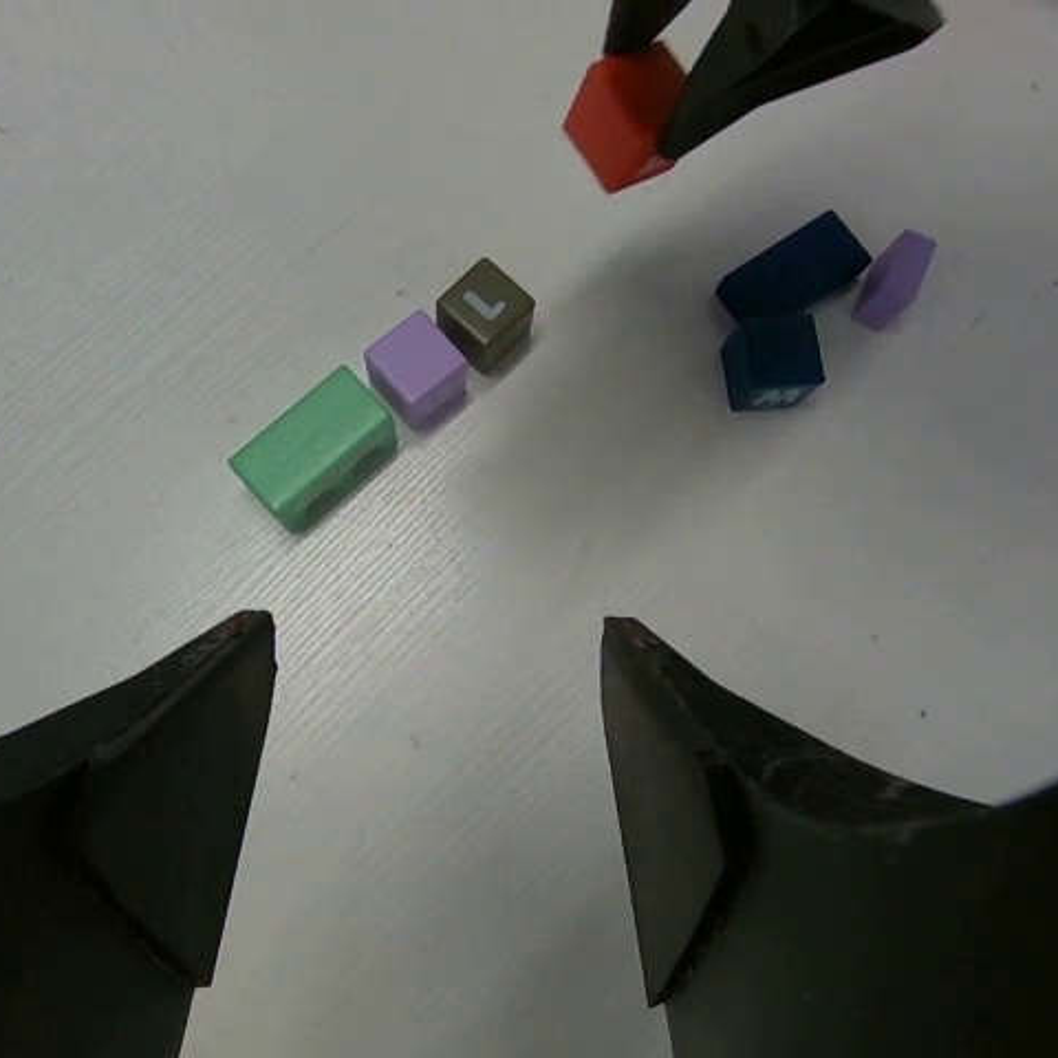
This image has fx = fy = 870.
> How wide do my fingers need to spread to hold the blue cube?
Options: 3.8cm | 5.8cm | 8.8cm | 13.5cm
3.8cm
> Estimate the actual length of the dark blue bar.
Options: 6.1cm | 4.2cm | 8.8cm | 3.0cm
6.1cm
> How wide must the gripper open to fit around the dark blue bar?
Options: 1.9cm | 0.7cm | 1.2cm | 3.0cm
3.0cm
